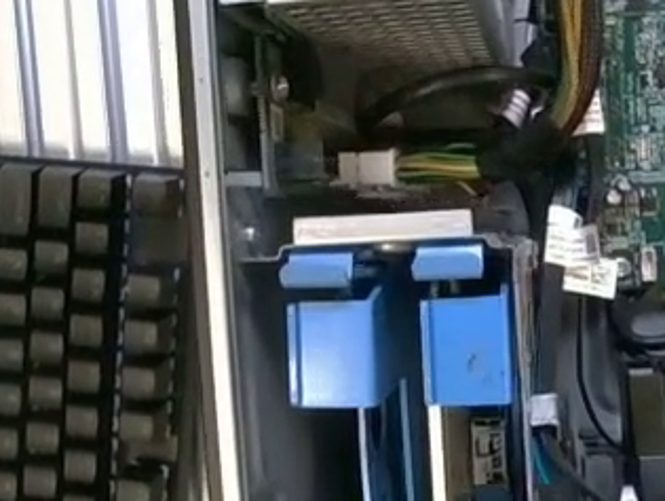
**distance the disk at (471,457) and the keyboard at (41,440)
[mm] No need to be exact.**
231 mm

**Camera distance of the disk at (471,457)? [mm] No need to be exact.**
208 mm

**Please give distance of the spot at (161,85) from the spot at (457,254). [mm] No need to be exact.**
237 mm

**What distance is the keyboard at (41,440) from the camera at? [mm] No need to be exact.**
375 mm

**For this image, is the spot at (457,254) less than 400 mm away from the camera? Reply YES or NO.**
YES

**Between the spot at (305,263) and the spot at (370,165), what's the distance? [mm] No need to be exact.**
64 mm

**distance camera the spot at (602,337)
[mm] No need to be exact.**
324 mm

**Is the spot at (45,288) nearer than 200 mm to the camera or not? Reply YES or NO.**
NO

